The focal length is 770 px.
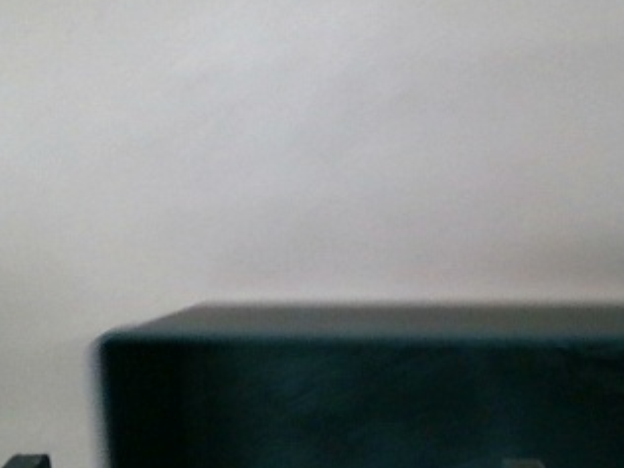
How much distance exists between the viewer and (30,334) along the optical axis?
1.682 feet

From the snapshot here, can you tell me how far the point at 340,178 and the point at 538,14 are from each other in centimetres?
14.4

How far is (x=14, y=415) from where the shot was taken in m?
0.524

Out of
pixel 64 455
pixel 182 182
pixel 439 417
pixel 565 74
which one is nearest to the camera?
pixel 565 74

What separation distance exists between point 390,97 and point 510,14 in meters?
0.081

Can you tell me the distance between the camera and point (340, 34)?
0.439 m

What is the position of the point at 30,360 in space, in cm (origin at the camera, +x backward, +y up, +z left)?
(-51.5, -8.3, 18.6)

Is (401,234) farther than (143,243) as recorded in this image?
No

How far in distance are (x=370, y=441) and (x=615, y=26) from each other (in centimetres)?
27.3

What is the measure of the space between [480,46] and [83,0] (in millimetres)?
245

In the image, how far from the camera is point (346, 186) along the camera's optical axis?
1.476ft

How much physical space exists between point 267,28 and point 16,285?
9.33 inches

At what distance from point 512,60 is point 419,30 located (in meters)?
0.055

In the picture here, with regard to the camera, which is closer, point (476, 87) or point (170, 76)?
point (476, 87)

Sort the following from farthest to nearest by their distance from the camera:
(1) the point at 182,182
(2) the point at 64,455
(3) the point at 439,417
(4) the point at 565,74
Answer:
(2) the point at 64,455 → (1) the point at 182,182 → (3) the point at 439,417 → (4) the point at 565,74

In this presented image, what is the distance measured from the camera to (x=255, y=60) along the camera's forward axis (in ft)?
1.487

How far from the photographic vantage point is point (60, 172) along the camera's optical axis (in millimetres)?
492

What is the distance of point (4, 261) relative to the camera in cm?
51.1

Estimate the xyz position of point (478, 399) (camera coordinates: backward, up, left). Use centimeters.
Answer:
(-43.8, -9.4, -9.6)

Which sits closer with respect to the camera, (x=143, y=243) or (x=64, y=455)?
(x=143, y=243)

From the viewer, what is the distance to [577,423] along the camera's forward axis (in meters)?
0.426

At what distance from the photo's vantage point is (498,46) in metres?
0.420

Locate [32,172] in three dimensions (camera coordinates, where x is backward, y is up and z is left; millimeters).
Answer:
(-497, 40, 180)
